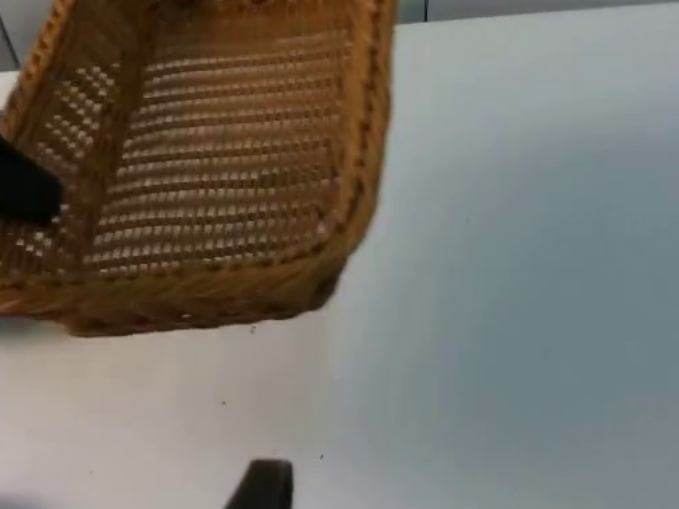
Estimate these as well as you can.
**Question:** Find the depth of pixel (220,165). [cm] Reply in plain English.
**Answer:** Pixel (220,165) sits 45.9 centimetres from the camera.

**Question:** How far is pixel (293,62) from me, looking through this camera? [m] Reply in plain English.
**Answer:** The camera sees pixel (293,62) at a depth of 0.512 metres.

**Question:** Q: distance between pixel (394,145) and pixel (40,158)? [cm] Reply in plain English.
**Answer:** The direct distance between pixel (394,145) and pixel (40,158) works out to 31.7 centimetres.

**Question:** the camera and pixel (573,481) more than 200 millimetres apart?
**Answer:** yes

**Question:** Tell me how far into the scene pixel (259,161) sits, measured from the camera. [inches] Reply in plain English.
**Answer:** In camera coordinates, pixel (259,161) has a depth of 17.9 inches.

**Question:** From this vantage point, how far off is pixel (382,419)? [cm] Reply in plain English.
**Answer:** In camera coordinates, pixel (382,419) has a depth of 48.9 centimetres.

